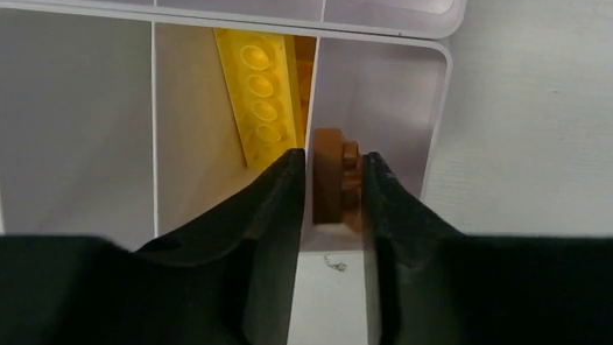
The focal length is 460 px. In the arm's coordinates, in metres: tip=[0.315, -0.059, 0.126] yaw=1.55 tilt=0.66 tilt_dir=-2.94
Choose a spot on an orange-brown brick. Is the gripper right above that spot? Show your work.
Orange-brown brick: pixel (333, 175)
Where the gripper would land: (330, 160)
Offset right in the image ≈ 0.003 m
Offset up in the image ≈ -0.001 m
Image right, in the arm's axes = (cos(yaw), sin(yaw)) = (cos(1.55), sin(1.55)) = (0.021, 1.000)
Image up, in the arm's axes = (-sin(yaw), cos(yaw)) = (-1.000, 0.021)
Move = offset right × image right + offset up × image up = 0.003 × (0.021, 1.000) + (-0.001) × (-1.000, 0.021) = (0.001, 0.003) m
New position = tip + move = (0.315, -0.059) + (0.001, 0.003) = (0.316, -0.056) m
Length of the move = √(0.001² + 0.003²) = 0.003 m
Lined up (within 0.02 m)? 0.003 < 0.02, so yes
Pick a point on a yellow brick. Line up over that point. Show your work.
Yellow brick: pixel (259, 97)
Where the gripper would land: (330, 160)
Offset right in the image ≈ -0.045 m
Offset up in the image ≈ 0.007 m
Image right, in the arm's axes = (cos(yaw), sin(yaw)) = (cos(1.55), sin(1.55)) = (0.021, 1.000)
Image up, in the arm's axes = (-sin(yaw), cos(yaw)) = (-1.000, 0.021)
Move = offset right × image right + offset up × image up = -0.045 × (0.021, 1.000) + 0.007 × (-1.000, 0.021) = (-0.008, -0.045) m
New position = tip + move = (0.315, -0.059) + (-0.008, -0.045) = (0.307, -0.104) m
Length of the move = √((-0.008)² + (-0.045)²) = 0.046 m
Already lined up (within 0.02 m)? 0.046 ≥ 0.02, so no
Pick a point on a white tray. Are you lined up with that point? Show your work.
White tray: pixel (457, 8)
Where the gripper would land: (330, 160)
Offset right in the image ≈ 0.041 m
Offset up in the image ≈ 0.048 m
Image right, in the arm's axes = (cos(yaw), sin(yaw)) = (cos(1.55), sin(1.55)) = (0.021, 1.000)
Image up, in the arm's axes = (-sin(yaw), cos(yaw)) = (-1.000, 0.021)
Move = offset right × image right + offset up × image up = 0.041 × (0.021, 1.000) + 0.048 × (-1.000, 0.021) = (-0.047, 0.042) m
New position = tip + move = (0.315, -0.059) + (-0.047, 0.042) = (0.268, -0.017) m
Length of the move = √((-0.047)² + 0.042²) = 0.063 m
Lined up (within 0.02 m)? 0.063 ≥ 0.02, so no
